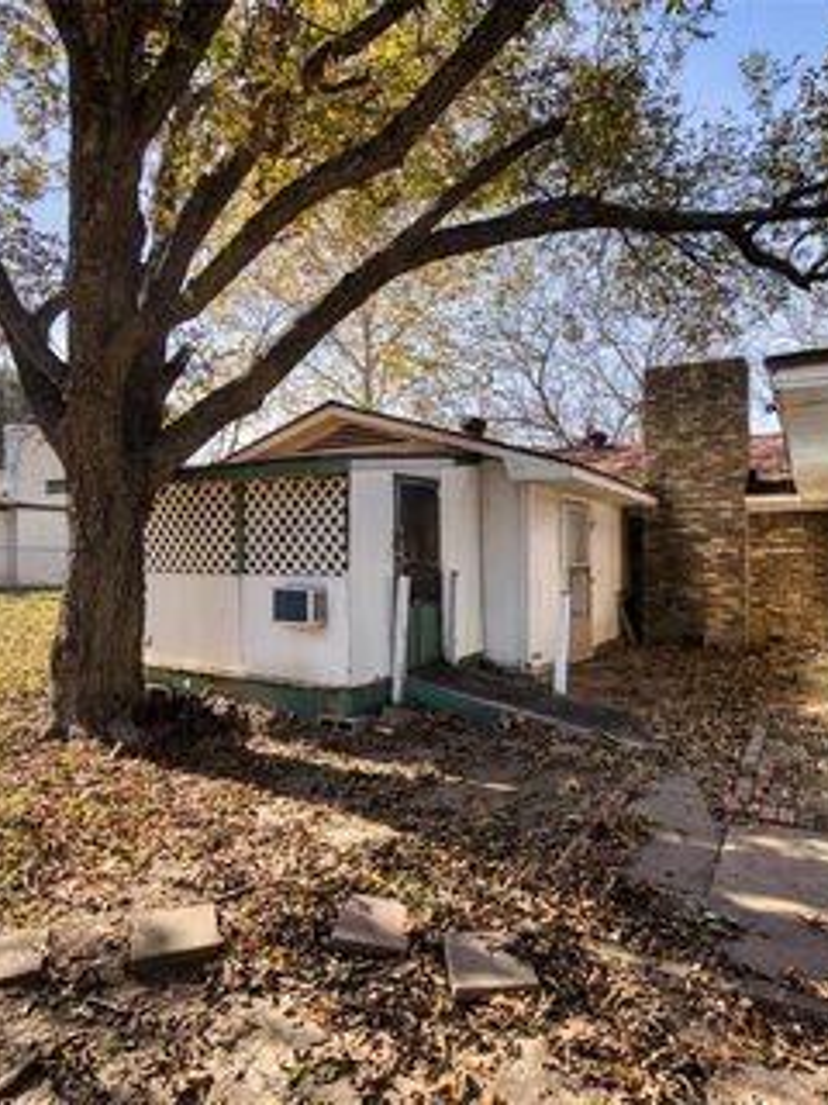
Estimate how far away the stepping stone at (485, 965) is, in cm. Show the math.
Edge pixels: (446, 976), (538, 977)
Real size ≈ 36.9 cm
Size in the image = √((538 − 446)² + (977 − 976)²) = 92 px
Focal length ≈ 760 px
Distance from the camera = focal length × real size / size in the image = 760 × 36.9 / 92 = 304.8 cm
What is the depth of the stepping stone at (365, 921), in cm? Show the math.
Edge pixels: (331, 927), (410, 926)
Real size ≈ 35.0 cm
Size in the image = √((410 − 331)² + (927 − 926)²) = 79 px
Distance from the camera = focal length × real size / size in the image = 760 × 35.0 / 79 = 336.7 cm
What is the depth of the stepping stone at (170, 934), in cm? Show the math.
Edge pixels: (127, 944), (220, 926)
Real size ≈ 39.9 cm
Size in the image = √((220 − 127)² + (944 − 926)²) = 95 px
Distance from the camera = focal length × real size / size in the image = 760 × 39.9 / 95 = 319.2 cm
